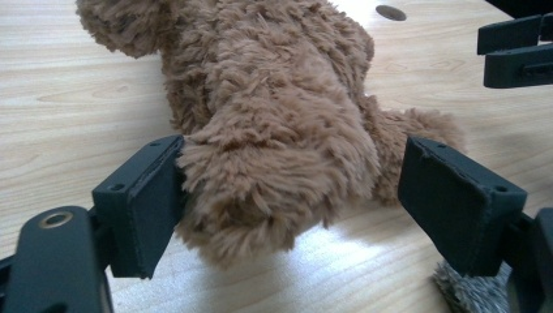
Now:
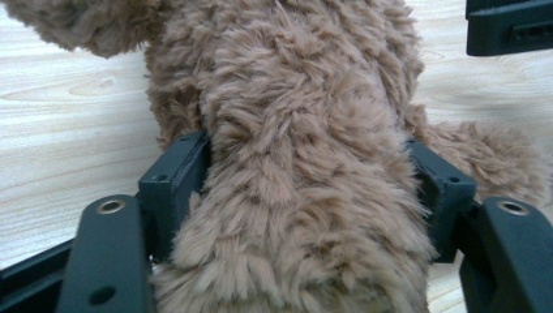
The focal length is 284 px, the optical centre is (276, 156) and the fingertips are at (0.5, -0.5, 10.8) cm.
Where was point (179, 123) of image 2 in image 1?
[189, 104]
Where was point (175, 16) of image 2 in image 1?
[188, 28]
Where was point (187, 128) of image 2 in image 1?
[195, 105]
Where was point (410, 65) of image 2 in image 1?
[355, 61]
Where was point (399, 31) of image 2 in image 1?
[346, 37]
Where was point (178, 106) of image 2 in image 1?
[189, 89]
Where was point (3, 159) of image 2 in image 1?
[41, 145]
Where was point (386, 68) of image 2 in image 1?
[335, 60]
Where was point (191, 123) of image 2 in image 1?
[199, 100]
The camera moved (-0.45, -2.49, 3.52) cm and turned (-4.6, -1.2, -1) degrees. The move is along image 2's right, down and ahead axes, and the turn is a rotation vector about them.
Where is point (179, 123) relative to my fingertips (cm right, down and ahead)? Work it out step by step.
In image 1: (189, 104)
Lens distortion: small
Without the rotation = (189, 104) rotated by (4.6, 1.2, 1) degrees = (195, 79)
Disparity in y = 79 - 123 = -44 px
Pixels from centre = 79 - 156 = -77 px
Depth = (focal length * move down - pixels from centre * move ahead) / disparity = (284 * (-2.49) - (-77) * 3.52) / (-44) = (-707.16 - (-271.04)) / (-44) = -436.12 / (-44) = 9.9 cm
Right of the camera = (x - centre x) * depth / focal length = (179 - 276) * 9.9 / 284 = -3.4 cm
Down from the camera = (y - centre y) * depth / focal length = (123 - 156) * 9.9 / 284 = -1.2 cm
Offset = (right, down, depth) - fingertips = (-3.4, -1.2, 9.9) - (0.5, -0.5, 10.8) = (-3.9, -0.7, -0.9) cm
Between the fingers? maybe
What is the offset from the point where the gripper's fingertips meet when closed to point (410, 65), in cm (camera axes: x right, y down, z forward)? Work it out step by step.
In image 1: (355, 61)
Lens distortion: small
Without the rotation = (355, 61) rotated by (4.6, 1.2, 1) degrees = (366, 36)
Disparity in x = 366 - 410 = -44 px
Pixels from centre = 366 - 276 = 90 px
Depth = (focal length * move right - pixels from centre * move ahead) / disparity = (284 * (-0.45) - 90 * 3.52) / (-44) = (-127.8 - 316.8) / (-44) = -444.6 / (-44) = 10.1 cm
Right of the camera = (x - centre x) * depth / focal length = (410 - 276) * 10.1 / 284 = 4.8 cm
Down from the camera = (y - centre y) * depth / focal length = (65 - 156) * 10.1 / 284 = -3.2 cm
Offset = (right, down, depth) - fingertips = (4.8, -3.2, 10.1) - (0.5, -0.5, 10.8) = (4.3, -2.7, -0.7) cm
Between the fingers? no
